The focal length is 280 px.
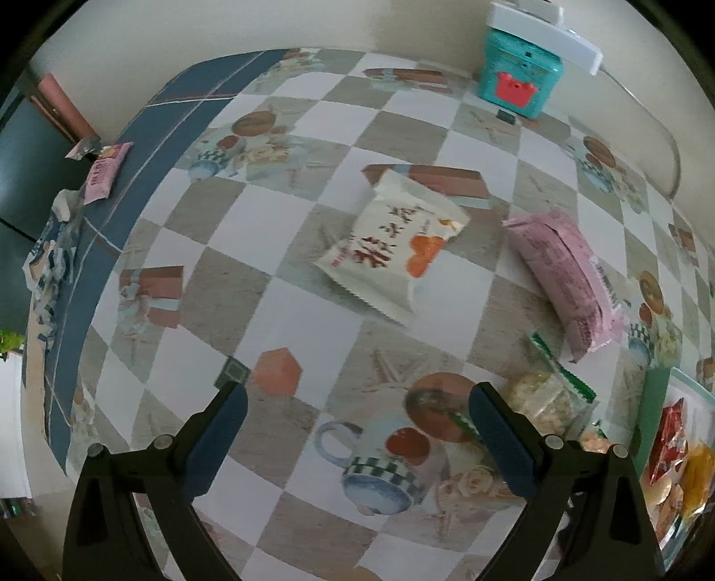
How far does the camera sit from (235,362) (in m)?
0.162

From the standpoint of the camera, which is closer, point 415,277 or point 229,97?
point 415,277

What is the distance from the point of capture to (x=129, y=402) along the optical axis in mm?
159

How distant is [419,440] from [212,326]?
15.2 centimetres

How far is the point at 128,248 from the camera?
195mm

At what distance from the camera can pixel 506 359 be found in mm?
150

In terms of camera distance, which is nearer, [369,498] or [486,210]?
[369,498]

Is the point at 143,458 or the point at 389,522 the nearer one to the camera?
the point at 143,458

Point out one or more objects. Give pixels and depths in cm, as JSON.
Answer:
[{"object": "white packet", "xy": [392, 249], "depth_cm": 15.1}, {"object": "pink packet", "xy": [568, 277], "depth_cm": 12.6}]

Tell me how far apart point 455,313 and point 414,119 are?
0.588 ft

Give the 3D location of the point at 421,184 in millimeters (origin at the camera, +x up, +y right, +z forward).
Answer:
(89, 47, 183)

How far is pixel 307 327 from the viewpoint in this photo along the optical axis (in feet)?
0.538

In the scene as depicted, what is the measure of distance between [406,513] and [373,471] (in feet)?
0.123

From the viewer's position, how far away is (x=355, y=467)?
5.57 inches

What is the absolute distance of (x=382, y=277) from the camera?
148 mm

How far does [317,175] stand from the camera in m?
0.191

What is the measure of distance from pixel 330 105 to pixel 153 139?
0.251m

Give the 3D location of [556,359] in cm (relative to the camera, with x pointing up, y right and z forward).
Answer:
(-3.5, 13.3, 14.5)
